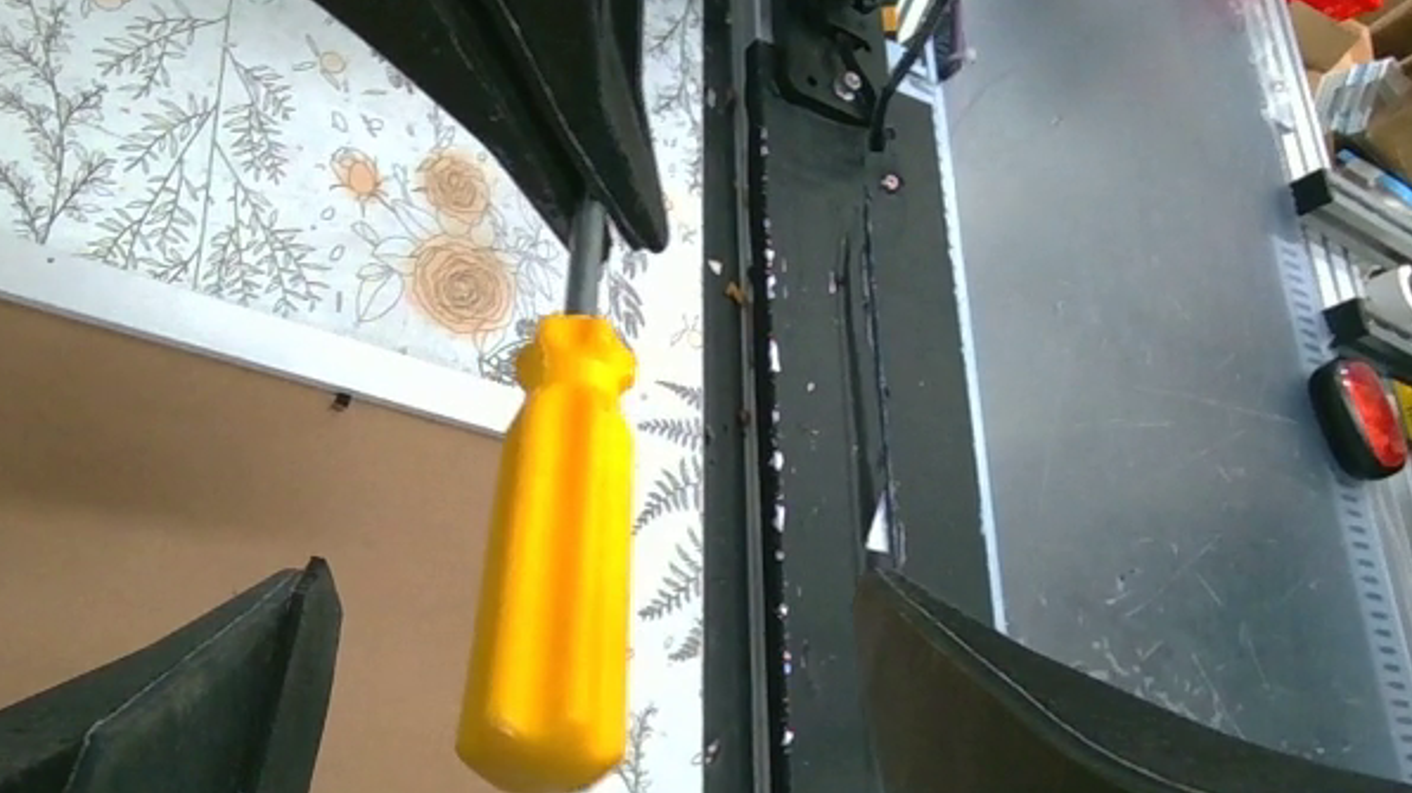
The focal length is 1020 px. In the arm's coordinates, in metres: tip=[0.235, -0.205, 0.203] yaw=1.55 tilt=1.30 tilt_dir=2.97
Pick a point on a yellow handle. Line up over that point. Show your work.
Yellow handle: pixel (541, 744)
Spot straight below the gripper: (304, 729)
Gap right in the image ≈ -0.023 m (as if seen from straight overhead; perspective puts the point's pixel right of the landing spot)
Gap up in the image ≈ -0.027 m
Image right, in the arm's axes = (cos(yaw), sin(yaw)) = (cos(1.55), sin(1.55)) = (0.021, 1.000)
Image up, in the arm's axes = (-sin(yaw), cos(yaw)) = (-1.000, 0.021)
Move = gap right * image right + gap up * image up = -0.023 * (0.021, 1.000) + (-0.027) * (-1.000, 0.021) = (0.027, -0.024) m
Target = tip + move = (0.235, -0.205) + (0.027, -0.024) = (0.262, -0.229) m
Length of the move = sqrt(0.027^2 + (-0.024)^2) = 0.036 m
Lined up before moving (within 0.02 m)? 0.036 >= 0.02, so no
